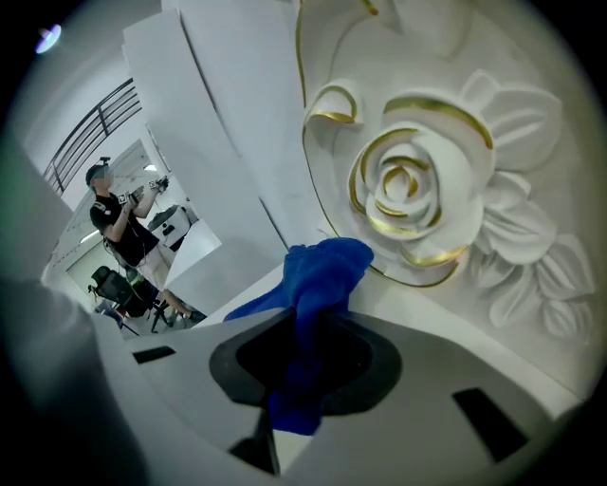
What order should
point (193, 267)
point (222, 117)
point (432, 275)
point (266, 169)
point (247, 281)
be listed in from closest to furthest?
1. point (432, 275)
2. point (266, 169)
3. point (222, 117)
4. point (193, 267)
5. point (247, 281)

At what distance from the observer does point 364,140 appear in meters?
0.061

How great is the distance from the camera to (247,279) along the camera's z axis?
0.713 meters

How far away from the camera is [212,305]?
2.162 ft

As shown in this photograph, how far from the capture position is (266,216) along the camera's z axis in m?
0.642

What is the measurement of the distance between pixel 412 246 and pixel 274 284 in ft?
0.888

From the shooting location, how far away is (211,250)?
584mm

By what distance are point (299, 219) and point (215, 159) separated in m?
0.419

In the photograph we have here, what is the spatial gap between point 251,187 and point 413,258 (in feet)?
1.999

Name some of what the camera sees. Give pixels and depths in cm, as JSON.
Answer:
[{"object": "blue cloth", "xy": [318, 284], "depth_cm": 10.1}, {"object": "carved rose", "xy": [407, 191], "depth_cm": 4.8}]

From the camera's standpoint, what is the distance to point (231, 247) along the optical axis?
0.611 metres

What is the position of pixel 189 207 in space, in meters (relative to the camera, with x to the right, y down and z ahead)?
(-1.766, -0.513, 1.808)

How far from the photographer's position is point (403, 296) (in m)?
0.104

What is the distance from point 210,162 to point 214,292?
60.5 centimetres

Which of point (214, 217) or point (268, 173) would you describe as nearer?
point (268, 173)

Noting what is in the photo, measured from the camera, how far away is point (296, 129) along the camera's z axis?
155 mm

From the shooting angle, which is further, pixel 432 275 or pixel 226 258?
pixel 226 258

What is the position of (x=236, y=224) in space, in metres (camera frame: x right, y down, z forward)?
(-0.298, -0.072, 0.586)
